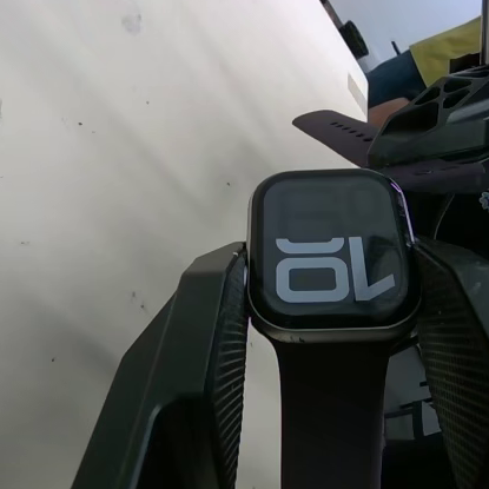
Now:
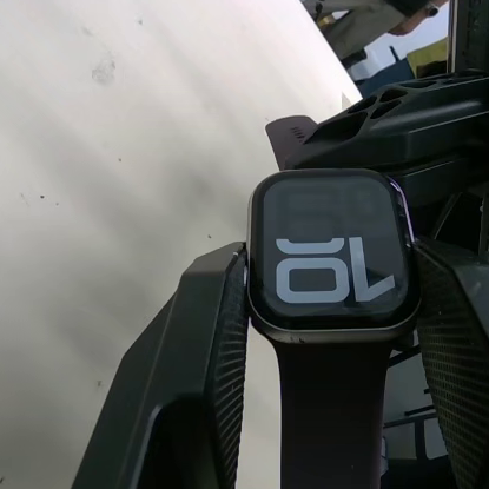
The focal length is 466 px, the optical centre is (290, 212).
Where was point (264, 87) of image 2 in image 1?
[279, 61]
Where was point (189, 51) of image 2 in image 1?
[209, 17]
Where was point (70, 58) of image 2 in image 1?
[100, 7]
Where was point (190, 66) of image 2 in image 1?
[210, 31]
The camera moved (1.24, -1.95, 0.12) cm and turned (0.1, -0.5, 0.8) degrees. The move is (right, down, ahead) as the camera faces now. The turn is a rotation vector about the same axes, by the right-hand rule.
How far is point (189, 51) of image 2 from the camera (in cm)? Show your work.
In image 1: (209, 17)
Lens distortion: small
With the camera's turn undone = (209, 17) rotated by (-0.1, 0.5, -0.8) degrees = (211, 19)
Shift in y = 19 - 51 = -32 px
Pixels from centre = 19 - 212 = -193 px
Depth = (focal length · move down - pixels from centre · move ahead) / shift = (466 · (-1.95) - (-193) · 0.12) / (-32) = (-908.7 - (-23.16)) / (-32) = -885.54 / (-32) = 27.7 cm
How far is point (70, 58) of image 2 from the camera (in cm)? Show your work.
In image 1: (100, 7)
Lens distortion: small
With the camera's turn undone = (100, 7) rotated by (-0.1, 0.5, -0.8) degrees = (102, 11)
Shift in y = 11 - 58 = -47 px
Pixels from centre = 11 - 212 = -201 px
Depth = (focal length · move down - pixels from centre · move ahead) / shift = (466 · (-1.95) - (-201) · 0.12) / (-47) = (-908.7 - (-24.12)) / (-47) = -884.58 / (-47) = 18.8 cm
